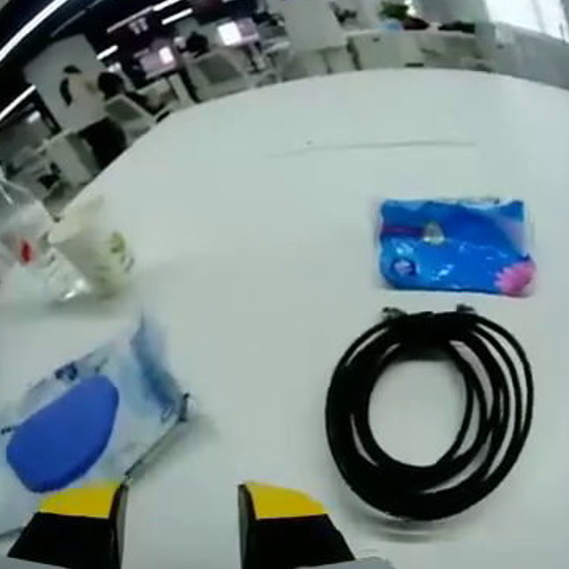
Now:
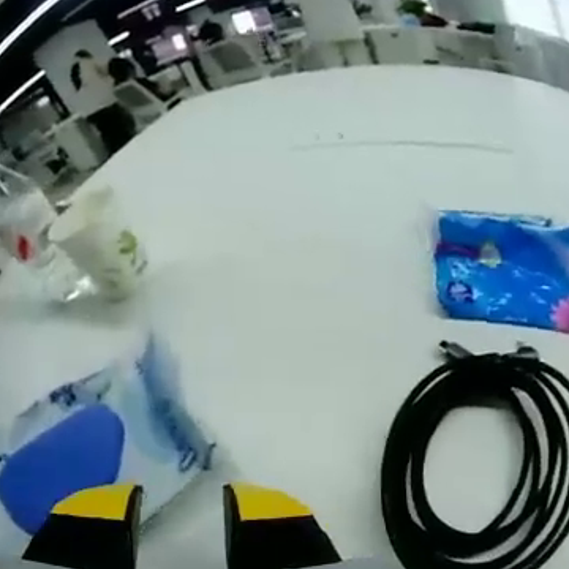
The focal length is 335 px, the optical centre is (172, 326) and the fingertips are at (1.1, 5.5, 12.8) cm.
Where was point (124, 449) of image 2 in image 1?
[117, 411]
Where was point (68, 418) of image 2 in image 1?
[70, 390]
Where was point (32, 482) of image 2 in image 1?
[38, 446]
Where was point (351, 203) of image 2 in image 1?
[315, 201]
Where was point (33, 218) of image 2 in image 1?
[34, 226]
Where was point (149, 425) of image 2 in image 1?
[140, 390]
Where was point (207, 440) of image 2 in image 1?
[183, 392]
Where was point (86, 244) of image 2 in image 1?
[82, 245]
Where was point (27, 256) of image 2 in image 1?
[29, 260]
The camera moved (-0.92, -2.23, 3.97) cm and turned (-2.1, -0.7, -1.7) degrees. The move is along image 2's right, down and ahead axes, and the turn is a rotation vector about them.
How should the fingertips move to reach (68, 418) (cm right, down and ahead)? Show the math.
Match in image 1: (70, 390)
Lens distortion: small
Corrected for the turn = (70, 390) rotated by (2.1, 0.7, 1.7) degrees = (73, 374)
Parallax in y = 374 - 418 = -44 px
Pixels from centre = 374 - 326 = 48 px
Depth = (focal length · move down - pixels from centre · move ahead) / parallax = (335 · (-2.23) - 48 · 3.97) / (-44) = (-747.05 - 190.56) / (-44) = -937.61 / (-44) = 21.3 cm
Right of the camera ≈ -7.0 cm
Down from the camera ≈ 6.2 cm
From the fingertips = (right, down, depth) - fingertips = (-7.0, 6.2, 21.3) - (1.1, 5.5, 12.8) = (-8.1, 0.7, 8.5) cm
Would the fingertips close on that exact spot? no
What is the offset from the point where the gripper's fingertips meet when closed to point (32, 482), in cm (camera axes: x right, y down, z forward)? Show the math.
Match in image 1: (38, 446)
Lens distortion: too large to triangulate
Depth by eye ≈ 19.0 cm
Right of the camera ≈ -9.2 cm
Down from the camera ≈ 10.3 cm
From the fingertips = (right, down, depth) - fingertips = (-9.2, 10.3, 19.0) - (1.1, 5.5, 12.8) = (-10.3, 4.8, 6.2) cm
Would the fingertips close on that exact spot? no
